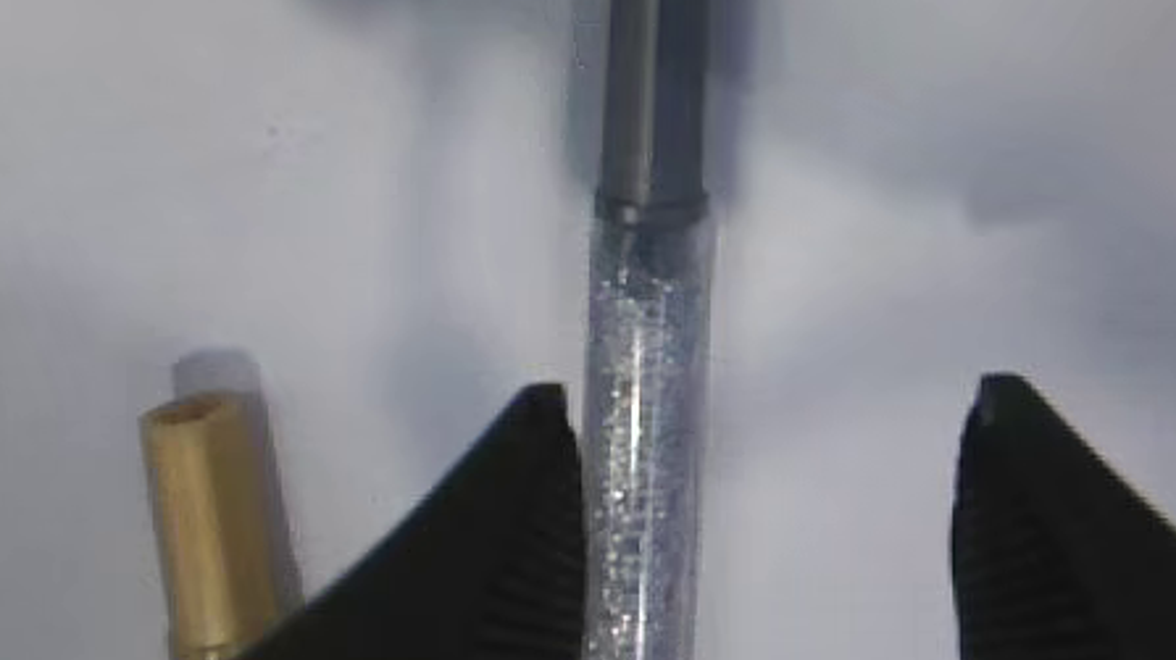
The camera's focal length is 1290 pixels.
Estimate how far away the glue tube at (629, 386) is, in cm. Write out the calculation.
Physical size ≈ 1.5 cm
Opposite edges: (588, 385), (703, 389)
Size in the image = sqrt((703 - 588)^2 + (389 - 385)^2) = 115 px
Depth = focal length * physical size / size in the image = 1290 * 1.5 / 115 = 16.8 cm
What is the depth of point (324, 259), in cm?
17.0
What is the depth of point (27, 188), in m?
0.17
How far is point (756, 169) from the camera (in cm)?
16.3
